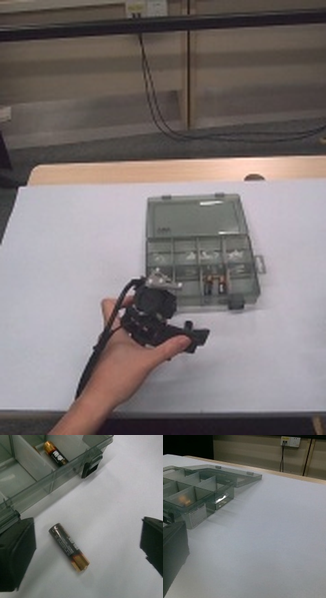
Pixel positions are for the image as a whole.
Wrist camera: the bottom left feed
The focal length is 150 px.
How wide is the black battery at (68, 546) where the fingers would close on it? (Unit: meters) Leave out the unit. 0.013
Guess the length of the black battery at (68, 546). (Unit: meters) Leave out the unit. 0.049
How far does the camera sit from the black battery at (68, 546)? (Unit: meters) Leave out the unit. 0.137
